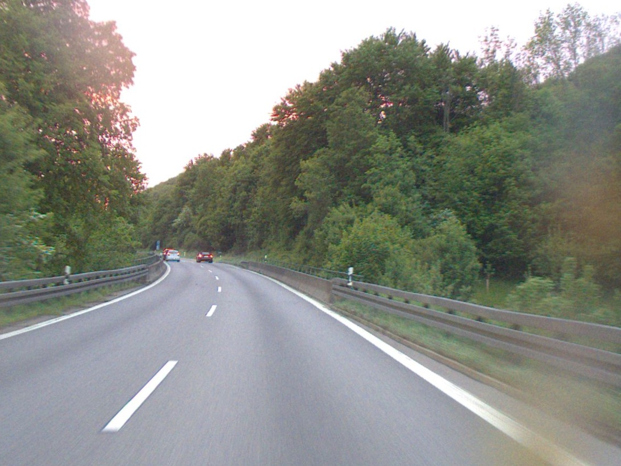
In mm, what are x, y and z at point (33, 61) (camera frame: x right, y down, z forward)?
(-14728, -8684, 48898)

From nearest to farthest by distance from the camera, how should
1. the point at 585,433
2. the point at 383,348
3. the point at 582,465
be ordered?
the point at 582,465 < the point at 585,433 < the point at 383,348

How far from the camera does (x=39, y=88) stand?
187ft

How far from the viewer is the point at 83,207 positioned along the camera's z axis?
2246 inches

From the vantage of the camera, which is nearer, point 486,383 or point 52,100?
point 486,383

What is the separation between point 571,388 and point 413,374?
11.3ft

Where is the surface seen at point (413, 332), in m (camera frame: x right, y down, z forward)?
(2.08, 1.90, 18.45)

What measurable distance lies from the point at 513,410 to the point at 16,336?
481 inches

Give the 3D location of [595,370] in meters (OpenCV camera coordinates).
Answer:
(3.03, 1.40, 9.74)

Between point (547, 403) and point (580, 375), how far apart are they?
2.92 ft

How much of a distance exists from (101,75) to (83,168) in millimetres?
8714

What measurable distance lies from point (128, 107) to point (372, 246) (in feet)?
63.9

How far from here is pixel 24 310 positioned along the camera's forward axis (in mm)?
24488

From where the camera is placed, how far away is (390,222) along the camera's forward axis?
3020 inches

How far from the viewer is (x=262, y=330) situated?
70.2 ft

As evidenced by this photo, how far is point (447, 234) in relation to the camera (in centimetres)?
7298

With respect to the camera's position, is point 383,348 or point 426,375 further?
point 383,348

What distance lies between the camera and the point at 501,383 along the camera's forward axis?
1205 centimetres

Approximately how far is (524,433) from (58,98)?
45.2 meters

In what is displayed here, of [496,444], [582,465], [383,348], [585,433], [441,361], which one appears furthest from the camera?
[383,348]

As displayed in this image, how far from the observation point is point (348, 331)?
848 inches

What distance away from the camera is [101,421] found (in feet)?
29.7

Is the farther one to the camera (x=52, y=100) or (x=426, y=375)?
(x=52, y=100)
